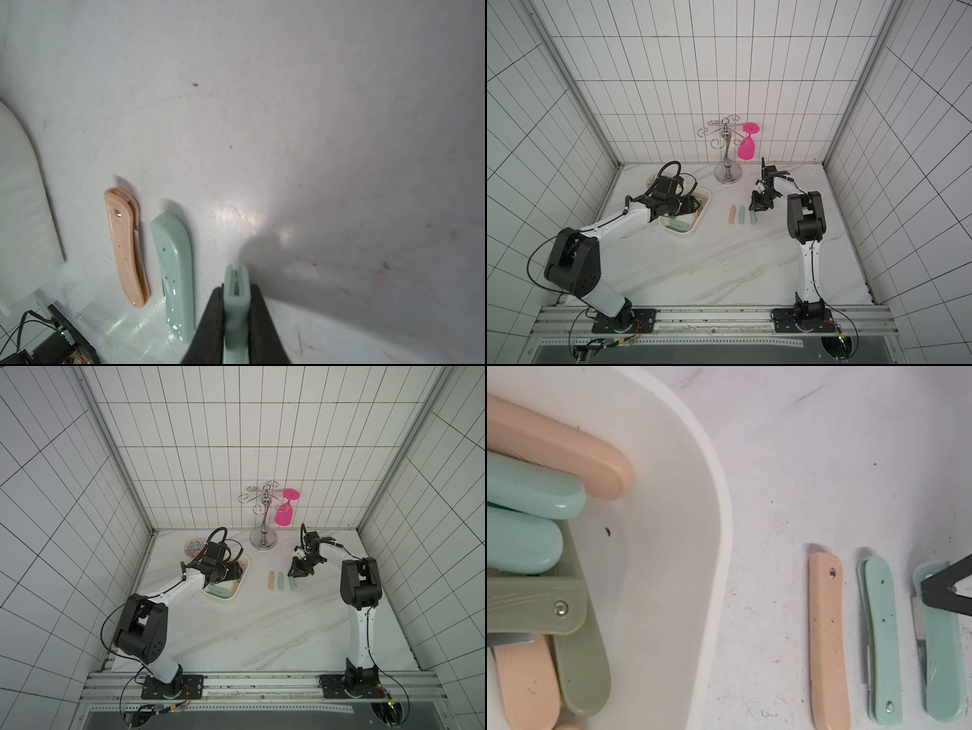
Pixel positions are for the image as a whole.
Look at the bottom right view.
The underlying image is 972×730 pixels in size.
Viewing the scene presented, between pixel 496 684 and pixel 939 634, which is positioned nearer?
pixel 496 684

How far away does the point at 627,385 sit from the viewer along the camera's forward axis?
163 mm

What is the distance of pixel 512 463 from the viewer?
0.558 feet

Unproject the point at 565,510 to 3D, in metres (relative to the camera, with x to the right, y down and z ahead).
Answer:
(-0.065, -0.013, 0.176)

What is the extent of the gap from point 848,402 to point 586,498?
0.654 feet

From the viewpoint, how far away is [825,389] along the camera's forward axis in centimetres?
31.8

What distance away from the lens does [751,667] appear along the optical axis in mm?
245

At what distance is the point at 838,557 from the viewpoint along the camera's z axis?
285mm

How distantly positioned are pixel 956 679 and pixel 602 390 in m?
0.287

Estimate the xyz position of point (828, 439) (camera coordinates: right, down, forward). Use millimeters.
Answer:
(59, -61, 311)

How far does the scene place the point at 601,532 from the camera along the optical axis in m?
0.205

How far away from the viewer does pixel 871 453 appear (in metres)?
0.333

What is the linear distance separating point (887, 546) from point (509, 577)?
0.246m

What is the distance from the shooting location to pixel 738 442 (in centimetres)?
26.8

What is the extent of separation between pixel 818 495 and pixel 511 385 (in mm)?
187

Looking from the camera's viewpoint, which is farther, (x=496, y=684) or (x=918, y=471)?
(x=918, y=471)

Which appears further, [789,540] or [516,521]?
[789,540]

